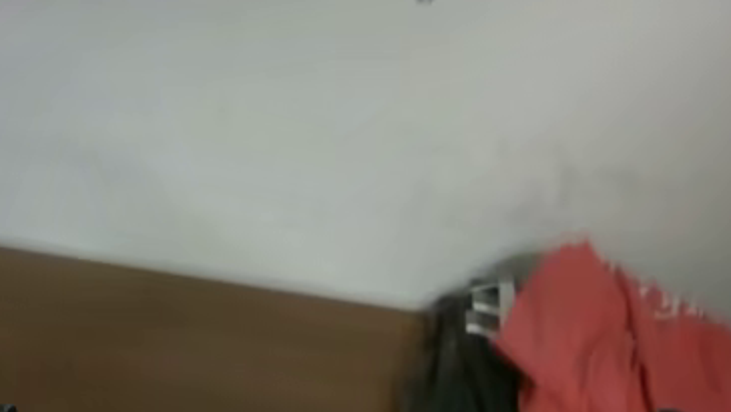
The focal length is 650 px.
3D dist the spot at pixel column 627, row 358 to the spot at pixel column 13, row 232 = 64.3 cm.
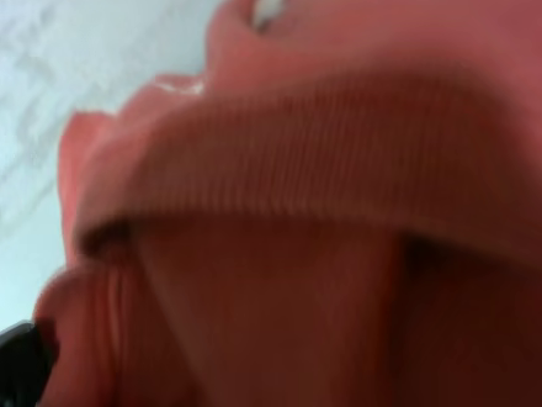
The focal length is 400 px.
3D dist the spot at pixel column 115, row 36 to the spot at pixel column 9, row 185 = 10.9 cm.
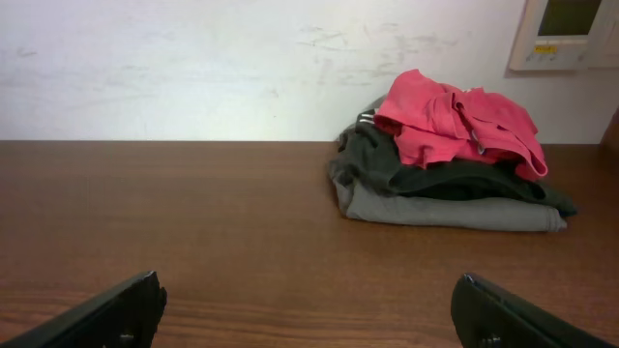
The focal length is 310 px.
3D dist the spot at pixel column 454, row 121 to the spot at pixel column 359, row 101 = 22.5 cm.
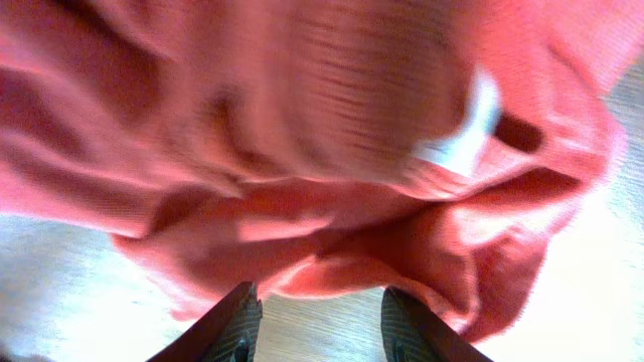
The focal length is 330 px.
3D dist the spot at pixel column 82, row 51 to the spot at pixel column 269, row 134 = 8.2 cm.
